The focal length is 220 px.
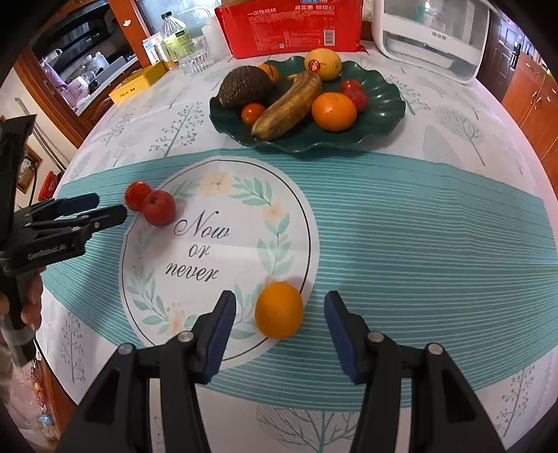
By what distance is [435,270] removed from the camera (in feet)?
0.450

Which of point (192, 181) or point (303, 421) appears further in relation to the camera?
point (192, 181)

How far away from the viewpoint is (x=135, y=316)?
15.8 cm

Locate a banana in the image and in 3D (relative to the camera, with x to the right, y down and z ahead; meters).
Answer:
[289, 104], at (0.009, -0.129, 0.174)

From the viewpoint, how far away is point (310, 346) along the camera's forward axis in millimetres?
133

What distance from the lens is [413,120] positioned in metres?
0.201

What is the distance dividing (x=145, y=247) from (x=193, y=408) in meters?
0.184

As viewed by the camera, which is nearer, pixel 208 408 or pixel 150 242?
pixel 208 408

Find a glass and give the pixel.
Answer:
(196, 58)

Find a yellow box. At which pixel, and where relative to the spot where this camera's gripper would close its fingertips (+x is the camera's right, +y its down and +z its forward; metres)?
[138,85], offset (-0.399, -0.470, 0.249)

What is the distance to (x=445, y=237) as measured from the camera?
0.145 m

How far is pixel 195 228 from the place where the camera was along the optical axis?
7.16 inches

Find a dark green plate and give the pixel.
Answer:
(383,115)

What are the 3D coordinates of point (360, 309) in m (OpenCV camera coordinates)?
(0.057, 0.050, 0.138)

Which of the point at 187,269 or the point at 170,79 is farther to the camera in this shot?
the point at 170,79

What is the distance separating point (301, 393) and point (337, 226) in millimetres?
129

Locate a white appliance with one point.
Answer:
(432, 35)

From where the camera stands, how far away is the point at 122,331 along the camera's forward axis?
153 millimetres

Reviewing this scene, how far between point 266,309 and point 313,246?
63mm

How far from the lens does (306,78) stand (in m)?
0.187

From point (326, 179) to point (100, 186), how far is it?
339 millimetres

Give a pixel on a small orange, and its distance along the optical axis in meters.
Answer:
(279, 309), 0.119 meters

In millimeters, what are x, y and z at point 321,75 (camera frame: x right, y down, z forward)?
(58, -228, 227)
